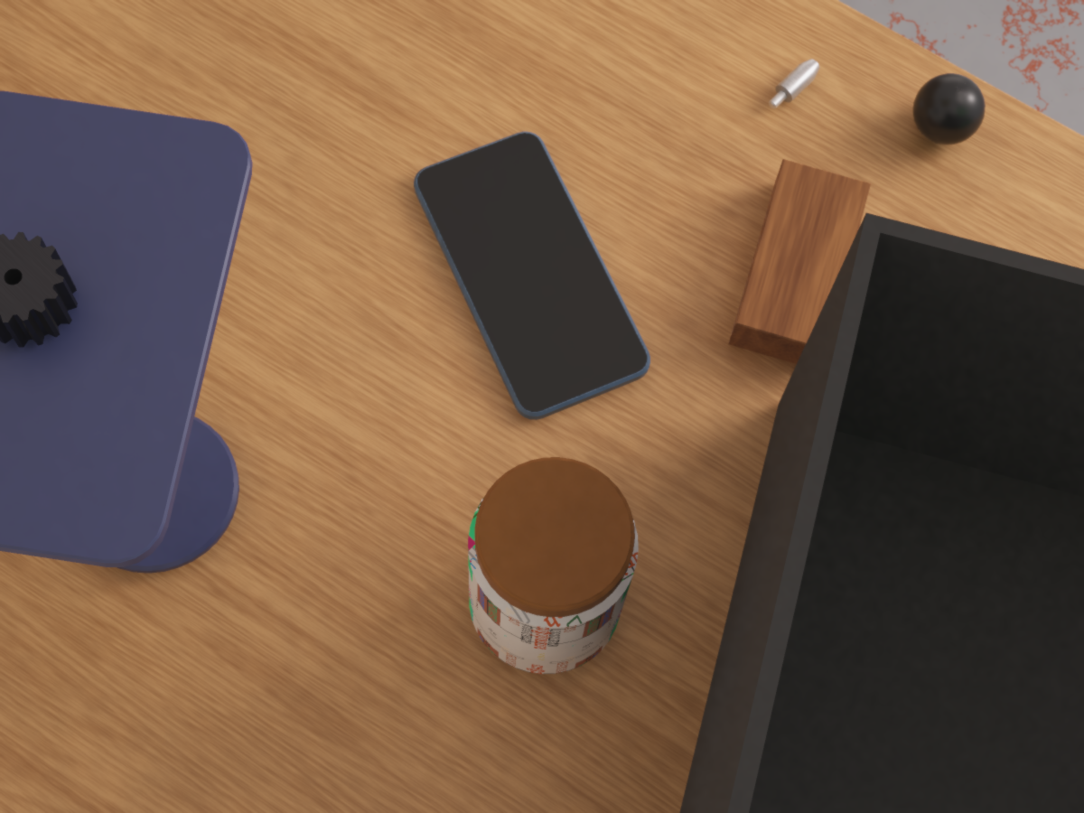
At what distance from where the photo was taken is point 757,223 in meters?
0.94

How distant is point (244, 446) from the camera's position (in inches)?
34.81

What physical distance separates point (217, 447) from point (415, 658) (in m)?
0.15

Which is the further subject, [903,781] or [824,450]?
[903,781]

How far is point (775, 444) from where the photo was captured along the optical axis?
84.7cm

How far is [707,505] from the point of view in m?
0.88

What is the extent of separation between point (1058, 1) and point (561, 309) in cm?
144.0

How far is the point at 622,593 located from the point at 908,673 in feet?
0.60

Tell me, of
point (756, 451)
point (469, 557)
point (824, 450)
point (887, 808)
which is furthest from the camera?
point (756, 451)

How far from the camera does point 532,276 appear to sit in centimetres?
91.6

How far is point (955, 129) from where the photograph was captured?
0.94 meters

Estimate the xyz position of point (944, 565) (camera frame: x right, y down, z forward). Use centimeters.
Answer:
(20.8, 8.2, 87.1)

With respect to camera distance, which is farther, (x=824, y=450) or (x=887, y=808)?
(x=887, y=808)

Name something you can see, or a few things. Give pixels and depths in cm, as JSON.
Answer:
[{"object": "jar", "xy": [550, 564], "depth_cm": 74.0}, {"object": "gear", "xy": [32, 290], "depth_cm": 64.1}]

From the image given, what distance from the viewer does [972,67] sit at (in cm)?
207.9

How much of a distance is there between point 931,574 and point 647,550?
0.482 ft

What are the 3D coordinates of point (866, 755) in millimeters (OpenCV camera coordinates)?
(161, 173, 834)

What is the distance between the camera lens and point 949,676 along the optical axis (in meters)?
0.85
